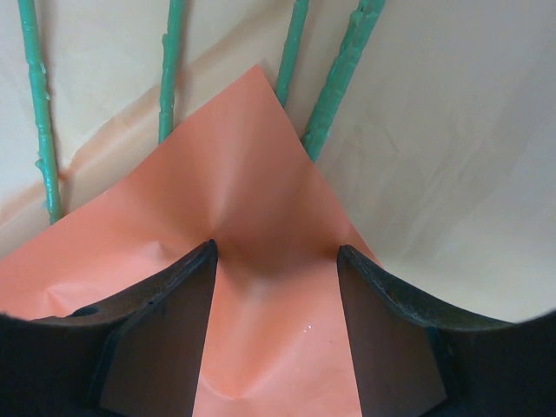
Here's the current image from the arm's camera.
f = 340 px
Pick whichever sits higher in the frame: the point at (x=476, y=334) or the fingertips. the fingertips
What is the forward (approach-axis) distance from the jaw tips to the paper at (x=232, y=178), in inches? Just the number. 0.6
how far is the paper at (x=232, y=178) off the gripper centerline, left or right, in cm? 1.7 to the left
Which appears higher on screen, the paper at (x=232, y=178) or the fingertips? the paper at (x=232, y=178)
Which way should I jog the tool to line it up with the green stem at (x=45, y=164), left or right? left
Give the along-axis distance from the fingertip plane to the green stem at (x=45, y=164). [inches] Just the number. 0.8
